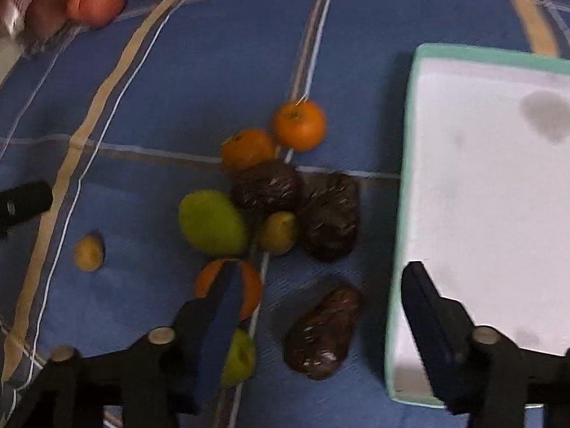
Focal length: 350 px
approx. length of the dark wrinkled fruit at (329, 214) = 5.4 cm.
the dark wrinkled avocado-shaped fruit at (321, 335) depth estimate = 16.1 cm.
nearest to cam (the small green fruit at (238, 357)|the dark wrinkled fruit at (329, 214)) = The small green fruit.
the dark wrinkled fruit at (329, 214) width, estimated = 3.5 cm.
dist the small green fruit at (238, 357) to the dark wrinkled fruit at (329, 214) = 9.1 cm.
